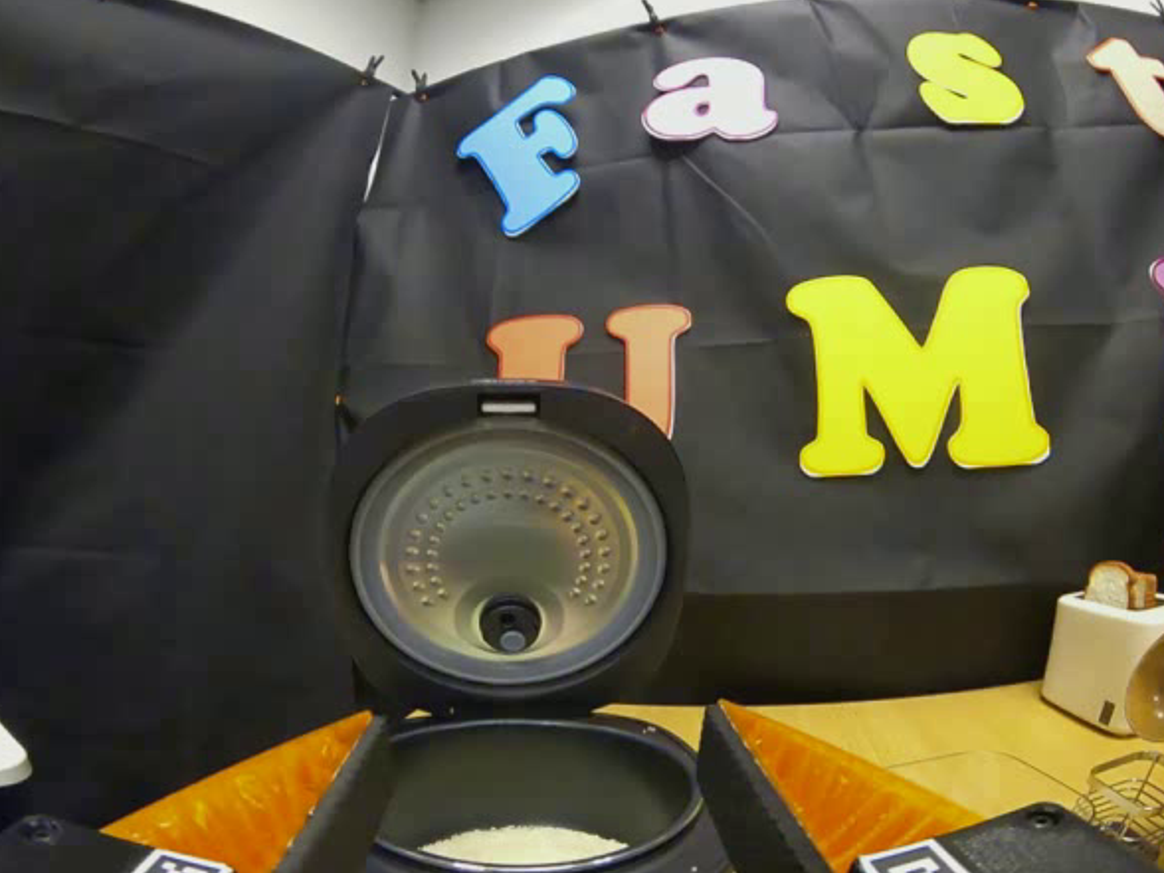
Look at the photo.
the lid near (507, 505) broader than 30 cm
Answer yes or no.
No.
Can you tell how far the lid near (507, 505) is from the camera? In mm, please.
~358 mm.
